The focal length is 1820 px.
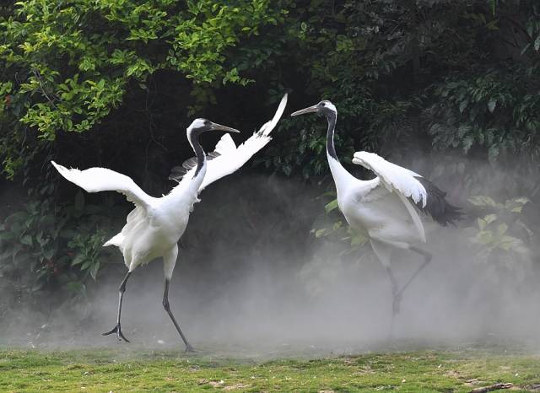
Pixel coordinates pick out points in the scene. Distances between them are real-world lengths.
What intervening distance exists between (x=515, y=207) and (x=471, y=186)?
47.5 inches

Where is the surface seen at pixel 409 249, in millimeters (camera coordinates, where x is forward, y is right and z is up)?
(18984, 1457, -550)

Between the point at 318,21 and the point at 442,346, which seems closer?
the point at 442,346

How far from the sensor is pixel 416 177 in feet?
59.6

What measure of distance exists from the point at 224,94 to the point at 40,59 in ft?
10.6

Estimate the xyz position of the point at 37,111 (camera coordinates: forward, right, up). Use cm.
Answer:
(2175, -278, 101)

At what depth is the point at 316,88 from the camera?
23641mm

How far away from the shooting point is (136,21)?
20.8m

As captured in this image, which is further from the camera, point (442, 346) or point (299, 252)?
point (299, 252)

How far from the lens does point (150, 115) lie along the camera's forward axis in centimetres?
2373

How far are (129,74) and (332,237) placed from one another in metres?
3.19

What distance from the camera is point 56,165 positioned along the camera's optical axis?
1700cm

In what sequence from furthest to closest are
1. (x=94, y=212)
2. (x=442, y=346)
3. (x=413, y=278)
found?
(x=94, y=212), (x=413, y=278), (x=442, y=346)

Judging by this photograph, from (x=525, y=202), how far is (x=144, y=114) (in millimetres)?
6136

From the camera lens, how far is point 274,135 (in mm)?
24000

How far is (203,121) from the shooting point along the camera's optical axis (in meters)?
19.3

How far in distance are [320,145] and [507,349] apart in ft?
20.6

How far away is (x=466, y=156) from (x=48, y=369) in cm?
688

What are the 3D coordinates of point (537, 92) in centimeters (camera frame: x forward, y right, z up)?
(2094, 307, 120)

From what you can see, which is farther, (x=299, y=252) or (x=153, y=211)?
(x=299, y=252)

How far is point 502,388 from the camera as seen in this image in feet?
41.4

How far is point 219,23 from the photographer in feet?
68.3

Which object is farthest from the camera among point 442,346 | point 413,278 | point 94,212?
point 94,212
